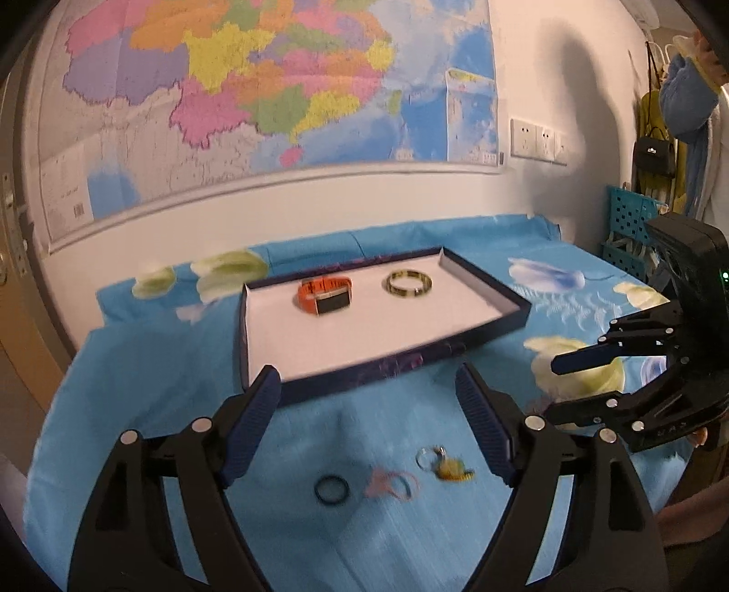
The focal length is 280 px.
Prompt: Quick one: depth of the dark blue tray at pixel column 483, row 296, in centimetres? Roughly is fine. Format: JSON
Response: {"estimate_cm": 35}

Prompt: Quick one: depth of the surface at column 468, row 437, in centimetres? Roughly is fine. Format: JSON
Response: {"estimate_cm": 18}

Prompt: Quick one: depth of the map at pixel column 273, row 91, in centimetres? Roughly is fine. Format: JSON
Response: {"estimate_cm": 31}

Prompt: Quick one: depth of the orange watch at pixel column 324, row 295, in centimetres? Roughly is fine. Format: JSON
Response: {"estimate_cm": 31}

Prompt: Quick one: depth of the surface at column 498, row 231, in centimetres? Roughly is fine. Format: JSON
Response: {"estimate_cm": 54}

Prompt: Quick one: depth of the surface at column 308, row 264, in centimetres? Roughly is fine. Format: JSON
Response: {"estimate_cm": 43}

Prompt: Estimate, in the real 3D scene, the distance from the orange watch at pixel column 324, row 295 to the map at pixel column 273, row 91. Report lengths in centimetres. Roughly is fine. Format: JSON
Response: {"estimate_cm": 31}

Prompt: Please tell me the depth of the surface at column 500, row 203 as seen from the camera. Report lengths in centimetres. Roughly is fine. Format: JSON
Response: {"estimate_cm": 55}

